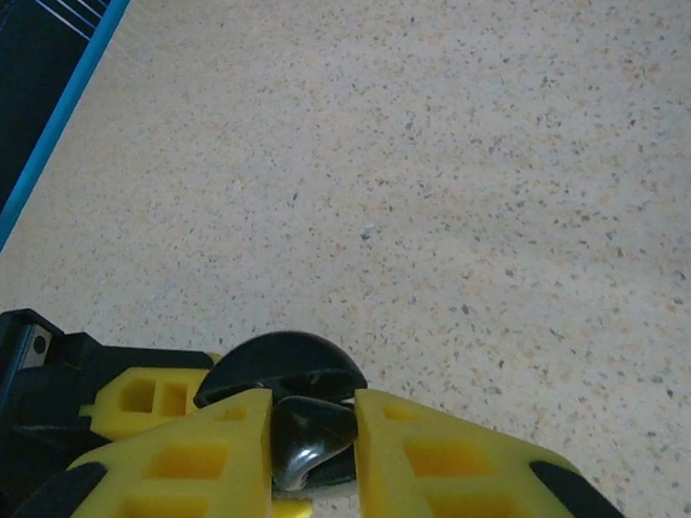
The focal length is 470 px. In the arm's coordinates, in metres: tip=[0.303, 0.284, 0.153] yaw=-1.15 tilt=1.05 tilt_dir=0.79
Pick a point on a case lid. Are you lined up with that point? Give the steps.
Case lid: pixel (281, 366)
Going straight down, the gripper lands at: (313, 413)
Offset right in the picture ~ -0.019 m
Offset up in the picture ~ 0.014 m
Picture right, in the arm's axes = (cos(yaw), sin(yaw)) = (cos(-1.15), sin(-1.15)) = (0.408, -0.913)
Picture up, in the arm's axes = (-sin(yaw), cos(yaw)) = (0.913, 0.408)
Move = offset right * picture right + offset up * picture up = -0.019 * (0.408, -0.913) + 0.014 * (0.913, 0.408) = (0.005, 0.023) m
New position = tip + move = (0.303, 0.284) + (0.005, 0.023) = (0.308, 0.307) m
Distance to move = sqrt(0.005**2 + 0.023**2) = 0.024 m
Lined up (within 0.02 m)? 0.024 >= 0.02, so no
